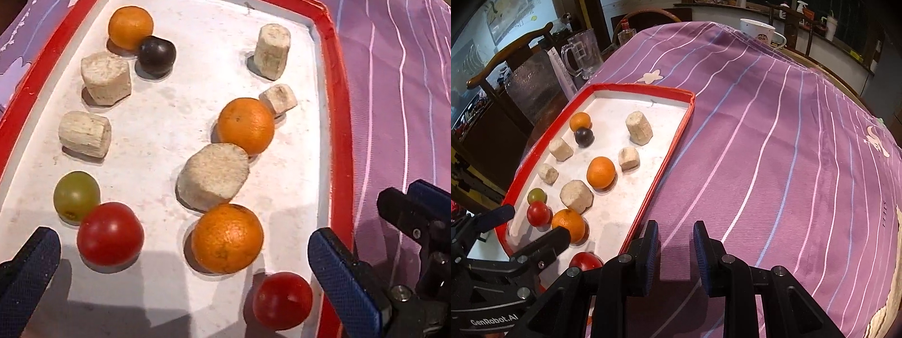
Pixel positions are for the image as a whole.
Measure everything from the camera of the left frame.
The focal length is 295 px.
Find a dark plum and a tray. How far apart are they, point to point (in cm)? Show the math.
Dark plum: pixel (156, 56), depth ≈ 18.9 cm
Tray: pixel (337, 118), depth ≈ 18.5 cm
Difference across the image ≈ 13.2 cm
Depth difference = 18.9 - 18.5 = 0.4 cm
Straight-line distance = sqrt(difference across the image^2 + depth difference^2) = sqrt(13.2^2 + 0.4^2) = 13.2 cm
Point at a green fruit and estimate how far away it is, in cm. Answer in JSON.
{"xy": [77, 196], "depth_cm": 14.0}
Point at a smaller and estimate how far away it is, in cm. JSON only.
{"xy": [282, 299], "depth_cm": 12.1}
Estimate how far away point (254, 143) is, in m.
0.16
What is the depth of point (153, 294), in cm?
14.1
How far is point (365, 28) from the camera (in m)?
0.26
